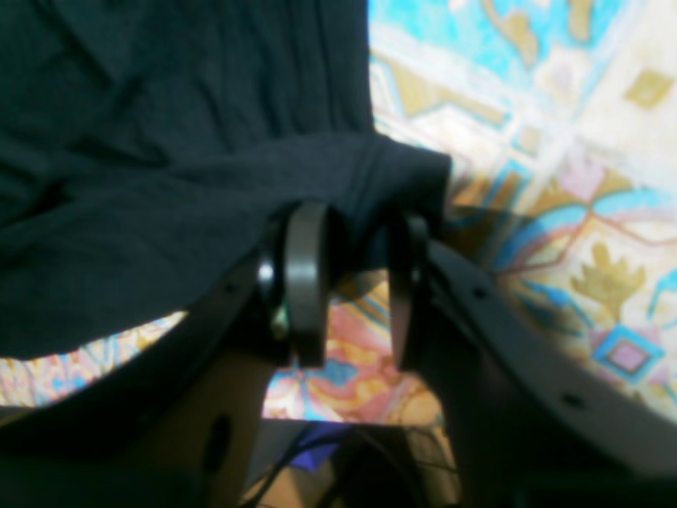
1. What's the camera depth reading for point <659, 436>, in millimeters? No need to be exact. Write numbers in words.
Forty-eight millimetres.
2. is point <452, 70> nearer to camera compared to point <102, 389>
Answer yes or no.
No.
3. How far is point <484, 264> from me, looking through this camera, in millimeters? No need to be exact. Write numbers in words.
One hundred twenty millimetres.
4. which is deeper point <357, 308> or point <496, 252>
Point <357, 308>.
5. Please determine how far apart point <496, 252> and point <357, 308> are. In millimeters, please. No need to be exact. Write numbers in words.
Fifty-eight millimetres.
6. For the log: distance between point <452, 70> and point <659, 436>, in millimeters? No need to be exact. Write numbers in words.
One hundred one millimetres.
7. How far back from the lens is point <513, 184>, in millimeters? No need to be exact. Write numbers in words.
One hundred eleven millimetres.
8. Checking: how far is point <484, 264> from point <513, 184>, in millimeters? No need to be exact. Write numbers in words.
Twenty-six millimetres.
